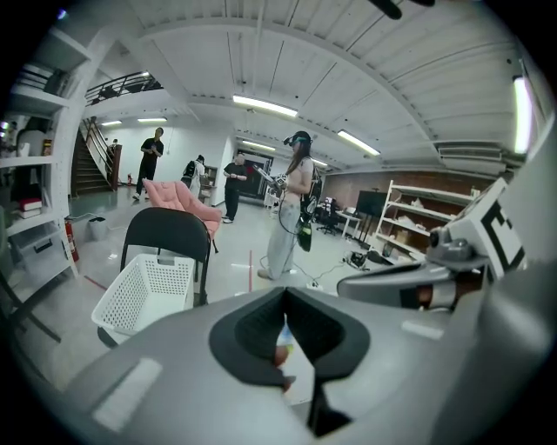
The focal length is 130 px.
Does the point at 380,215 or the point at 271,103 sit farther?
the point at 380,215

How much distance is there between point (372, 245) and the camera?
119.26 inches

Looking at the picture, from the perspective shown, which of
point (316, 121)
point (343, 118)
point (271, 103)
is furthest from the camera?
point (316, 121)

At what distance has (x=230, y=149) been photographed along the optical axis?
13.689 feet

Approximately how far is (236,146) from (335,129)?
3892mm

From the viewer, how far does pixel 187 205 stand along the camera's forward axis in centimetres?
134.1

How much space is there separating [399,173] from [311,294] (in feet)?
15.260

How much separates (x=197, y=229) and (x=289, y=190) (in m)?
0.885

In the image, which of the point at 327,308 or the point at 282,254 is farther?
the point at 282,254

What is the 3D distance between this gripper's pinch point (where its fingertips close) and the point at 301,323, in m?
0.037

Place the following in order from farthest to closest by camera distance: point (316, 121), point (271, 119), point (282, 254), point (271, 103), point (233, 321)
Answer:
point (271, 119) → point (316, 121) → point (271, 103) → point (282, 254) → point (233, 321)

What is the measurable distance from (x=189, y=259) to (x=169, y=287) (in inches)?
7.16

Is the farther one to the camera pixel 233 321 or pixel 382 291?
pixel 382 291

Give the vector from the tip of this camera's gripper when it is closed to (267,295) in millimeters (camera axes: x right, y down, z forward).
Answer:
(-19, 0, -22)

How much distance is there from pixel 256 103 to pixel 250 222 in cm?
260.7

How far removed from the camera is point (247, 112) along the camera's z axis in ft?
9.140

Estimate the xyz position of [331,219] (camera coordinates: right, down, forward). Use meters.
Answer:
(1.693, -0.090, 4.396)

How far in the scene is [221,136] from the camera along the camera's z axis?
11.200 ft

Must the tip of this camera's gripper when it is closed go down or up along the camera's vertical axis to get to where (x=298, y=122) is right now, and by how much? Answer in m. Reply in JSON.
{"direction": "up", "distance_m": 2.450}

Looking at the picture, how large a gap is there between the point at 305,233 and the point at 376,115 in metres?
2.664

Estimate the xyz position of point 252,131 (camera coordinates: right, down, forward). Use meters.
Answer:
(-1.040, -3.188, 4.014)

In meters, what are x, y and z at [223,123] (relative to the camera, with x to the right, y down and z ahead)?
(-1.843, -3.071, 3.314)

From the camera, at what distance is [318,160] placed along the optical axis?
476.7 centimetres

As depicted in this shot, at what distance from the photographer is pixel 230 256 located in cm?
163.3

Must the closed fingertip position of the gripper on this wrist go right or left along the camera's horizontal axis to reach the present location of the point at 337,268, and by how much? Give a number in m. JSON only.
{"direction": "right", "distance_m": 0.892}

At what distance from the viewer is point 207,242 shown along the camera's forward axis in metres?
0.508

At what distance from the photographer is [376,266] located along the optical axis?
2315 millimetres
